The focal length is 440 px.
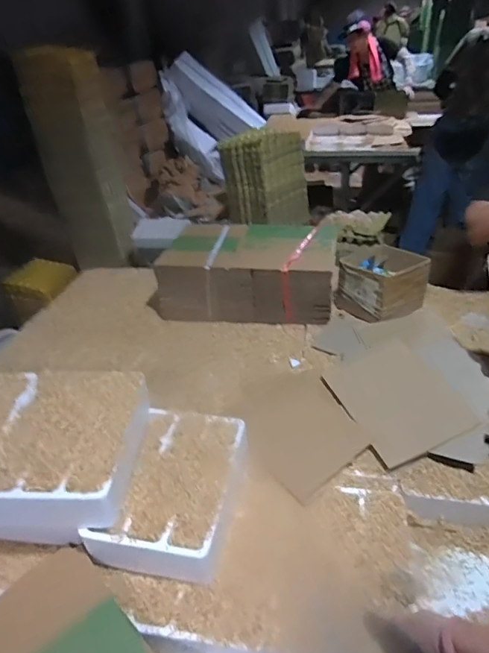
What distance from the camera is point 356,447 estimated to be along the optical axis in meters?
0.789

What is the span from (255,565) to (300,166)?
1.796m

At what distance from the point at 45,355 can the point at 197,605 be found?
0.691 meters

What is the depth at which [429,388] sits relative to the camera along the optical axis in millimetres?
765

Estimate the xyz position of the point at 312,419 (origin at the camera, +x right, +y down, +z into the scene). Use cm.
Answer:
(12.9, 17.5, 84.4)

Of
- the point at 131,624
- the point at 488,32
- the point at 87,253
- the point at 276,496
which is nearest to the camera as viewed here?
the point at 131,624

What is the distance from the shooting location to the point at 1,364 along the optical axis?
1.016 meters

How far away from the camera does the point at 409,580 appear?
1.960 feet

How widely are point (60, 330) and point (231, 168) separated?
1.189m

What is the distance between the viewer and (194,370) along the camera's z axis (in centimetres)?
98.3

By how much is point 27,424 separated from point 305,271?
2.065 ft

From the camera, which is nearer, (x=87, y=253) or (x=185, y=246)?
(x=185, y=246)

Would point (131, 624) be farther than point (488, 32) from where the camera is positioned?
No

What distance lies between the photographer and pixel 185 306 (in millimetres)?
1104

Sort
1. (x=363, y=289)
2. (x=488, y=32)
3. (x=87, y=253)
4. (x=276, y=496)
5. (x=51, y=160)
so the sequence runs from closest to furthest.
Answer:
(x=276, y=496)
(x=363, y=289)
(x=488, y=32)
(x=51, y=160)
(x=87, y=253)

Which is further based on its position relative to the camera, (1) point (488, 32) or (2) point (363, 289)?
(1) point (488, 32)

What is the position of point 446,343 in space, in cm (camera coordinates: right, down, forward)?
(40.2, 3.3, 88.4)

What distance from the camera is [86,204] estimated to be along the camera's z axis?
240.7 cm

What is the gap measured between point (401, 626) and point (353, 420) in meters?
0.346

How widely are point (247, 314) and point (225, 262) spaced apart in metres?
0.140

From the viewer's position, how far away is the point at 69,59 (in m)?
2.030

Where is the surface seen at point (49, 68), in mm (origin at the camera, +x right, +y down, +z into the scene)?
(-904, -1199, 2021)

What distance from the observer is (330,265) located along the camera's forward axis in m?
1.063
